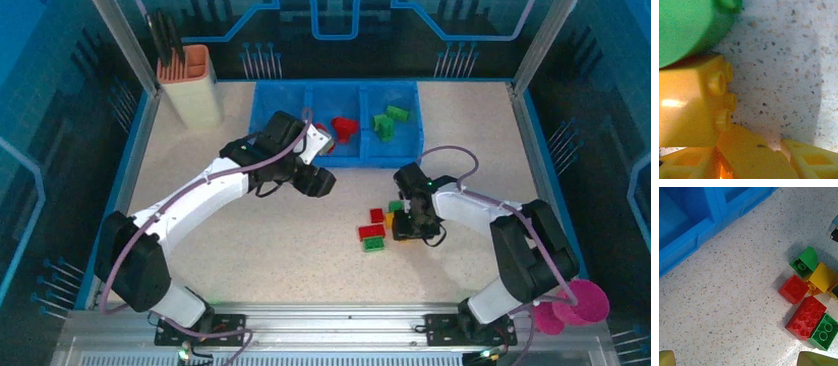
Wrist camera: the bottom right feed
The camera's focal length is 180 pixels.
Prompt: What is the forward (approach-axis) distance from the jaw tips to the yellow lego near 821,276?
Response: 18.6 centimetres

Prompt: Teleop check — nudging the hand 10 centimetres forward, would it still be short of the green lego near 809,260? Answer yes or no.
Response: yes

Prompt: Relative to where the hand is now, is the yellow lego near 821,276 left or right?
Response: right

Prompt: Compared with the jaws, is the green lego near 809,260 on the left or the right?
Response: right

